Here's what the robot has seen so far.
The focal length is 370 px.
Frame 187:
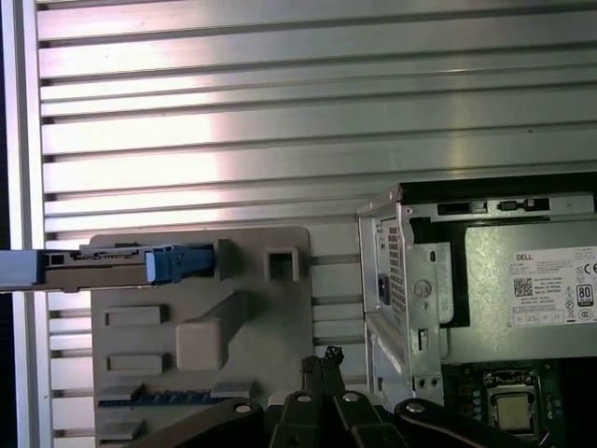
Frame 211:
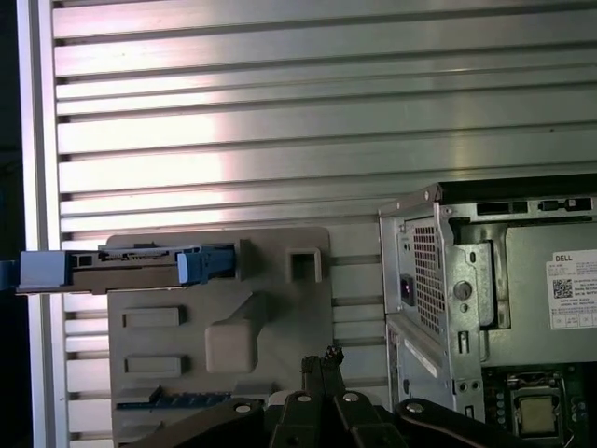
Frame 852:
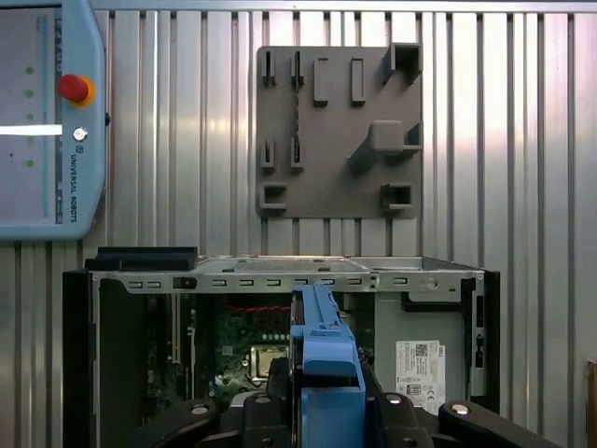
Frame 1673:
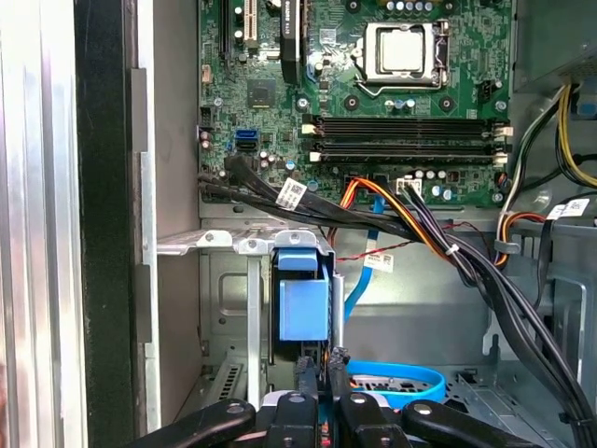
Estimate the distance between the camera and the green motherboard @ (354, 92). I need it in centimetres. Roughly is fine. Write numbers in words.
Twenty-nine centimetres.
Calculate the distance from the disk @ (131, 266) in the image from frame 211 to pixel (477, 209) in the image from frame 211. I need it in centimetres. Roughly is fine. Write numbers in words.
Nineteen centimetres.
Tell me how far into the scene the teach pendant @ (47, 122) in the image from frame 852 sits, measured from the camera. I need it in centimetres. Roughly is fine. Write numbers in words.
Forty-three centimetres.
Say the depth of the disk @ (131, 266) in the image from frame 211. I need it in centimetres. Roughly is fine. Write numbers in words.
Twenty-one centimetres.
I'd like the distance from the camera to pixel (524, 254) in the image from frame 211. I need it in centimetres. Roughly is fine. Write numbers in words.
Twenty centimetres.
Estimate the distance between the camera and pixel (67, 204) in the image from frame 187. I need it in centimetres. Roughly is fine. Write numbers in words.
Thirty-seven centimetres.
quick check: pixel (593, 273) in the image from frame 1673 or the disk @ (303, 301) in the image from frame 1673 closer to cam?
The disk @ (303, 301) in the image from frame 1673.
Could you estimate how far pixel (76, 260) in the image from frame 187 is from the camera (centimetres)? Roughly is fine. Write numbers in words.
Twenty-two centimetres.
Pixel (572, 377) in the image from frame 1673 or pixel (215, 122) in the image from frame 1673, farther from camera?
Pixel (215, 122) in the image from frame 1673.
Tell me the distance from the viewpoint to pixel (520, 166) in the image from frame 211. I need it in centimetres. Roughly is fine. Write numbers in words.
Thirty-six centimetres.
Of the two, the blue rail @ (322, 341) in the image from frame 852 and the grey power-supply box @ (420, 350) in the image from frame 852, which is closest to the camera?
The blue rail.
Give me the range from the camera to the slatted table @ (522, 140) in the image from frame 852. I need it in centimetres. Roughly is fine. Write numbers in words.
Forty-seven centimetres.
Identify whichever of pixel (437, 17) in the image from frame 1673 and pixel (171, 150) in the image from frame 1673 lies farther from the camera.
Pixel (437, 17) in the image from frame 1673.
